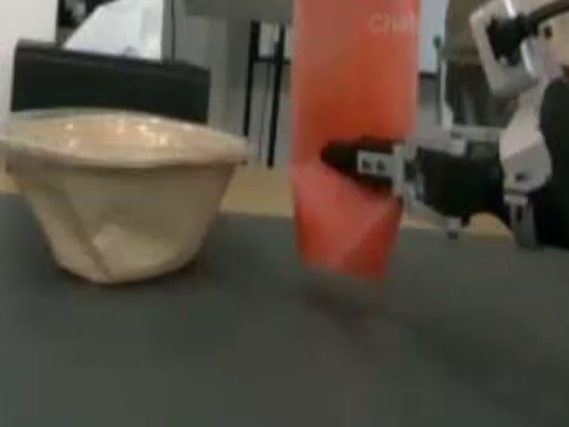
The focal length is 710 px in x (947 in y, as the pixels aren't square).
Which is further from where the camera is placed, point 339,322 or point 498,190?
point 339,322

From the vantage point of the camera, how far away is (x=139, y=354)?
36.6 centimetres

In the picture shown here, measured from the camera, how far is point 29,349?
0.351 meters

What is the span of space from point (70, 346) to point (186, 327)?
0.231 ft

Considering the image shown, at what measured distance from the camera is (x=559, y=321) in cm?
51.9

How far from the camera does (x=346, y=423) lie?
344 mm

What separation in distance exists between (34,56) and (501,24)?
44.8cm

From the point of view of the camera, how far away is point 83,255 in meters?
0.425

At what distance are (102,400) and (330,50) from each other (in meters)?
0.187

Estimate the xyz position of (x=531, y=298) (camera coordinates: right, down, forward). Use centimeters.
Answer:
(18.2, 4.5, 55.6)

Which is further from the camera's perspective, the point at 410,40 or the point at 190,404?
the point at 410,40

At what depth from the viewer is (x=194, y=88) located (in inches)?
28.31

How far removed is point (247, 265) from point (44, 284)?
0.497 ft

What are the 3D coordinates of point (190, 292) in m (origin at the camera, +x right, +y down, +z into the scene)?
(-0.061, 0.037, 0.454)

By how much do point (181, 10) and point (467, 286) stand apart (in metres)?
2.514

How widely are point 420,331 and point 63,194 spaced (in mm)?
227

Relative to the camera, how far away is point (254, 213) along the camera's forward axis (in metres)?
0.663

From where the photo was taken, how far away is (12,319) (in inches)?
14.80

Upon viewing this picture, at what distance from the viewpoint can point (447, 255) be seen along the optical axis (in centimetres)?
62.9

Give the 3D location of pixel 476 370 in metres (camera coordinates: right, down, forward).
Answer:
(0.106, 0.065, 0.419)
